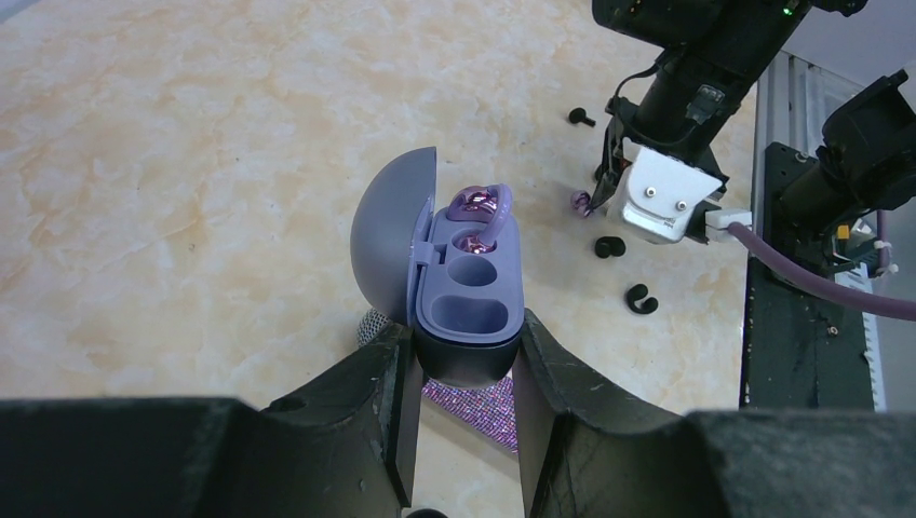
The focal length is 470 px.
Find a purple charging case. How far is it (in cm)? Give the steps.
Pixel: (443, 290)
Edges: (374, 177), (516, 352)
Size in the image = √((516 − 374)² + (352 − 177)²) = 225 px
Actual size ≈ 5.7 cm
Depth = focal length × actual size ÷ size in the image = 470 × 5.7 ÷ 225 = 11.9 cm
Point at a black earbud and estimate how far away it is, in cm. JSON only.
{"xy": [637, 291], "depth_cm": 39.5}
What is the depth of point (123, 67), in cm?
40.6
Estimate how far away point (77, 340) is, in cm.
29.6
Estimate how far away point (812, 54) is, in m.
0.651
